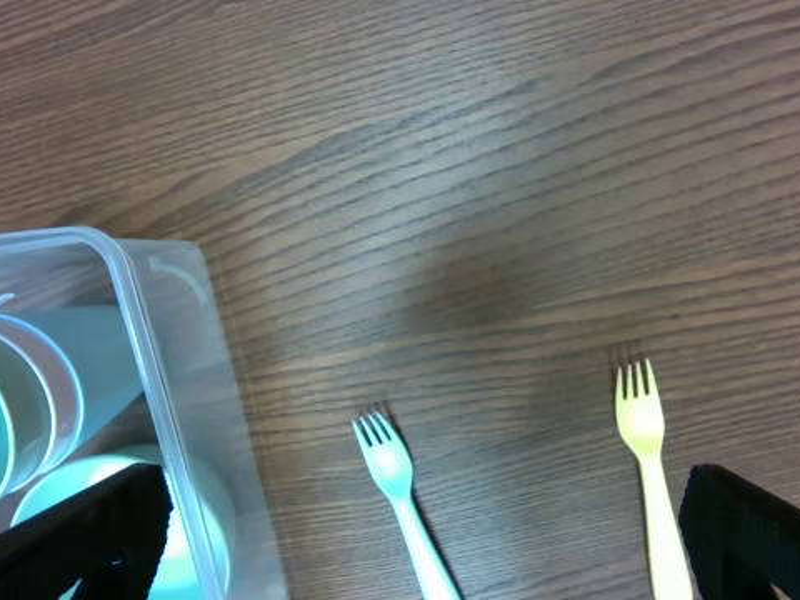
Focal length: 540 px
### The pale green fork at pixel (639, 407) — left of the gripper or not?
no

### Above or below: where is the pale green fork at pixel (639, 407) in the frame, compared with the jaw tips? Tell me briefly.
In the frame, the pale green fork at pixel (639, 407) is above the jaw tips.

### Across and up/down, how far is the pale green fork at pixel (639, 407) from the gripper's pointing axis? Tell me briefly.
Go 0.123 metres to the right and 0.110 metres down.

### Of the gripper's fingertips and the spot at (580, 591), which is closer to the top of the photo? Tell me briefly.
The gripper's fingertips are closer to the top edge than the spot at (580, 591).

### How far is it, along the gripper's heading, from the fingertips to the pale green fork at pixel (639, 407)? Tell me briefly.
0.178 metres more.

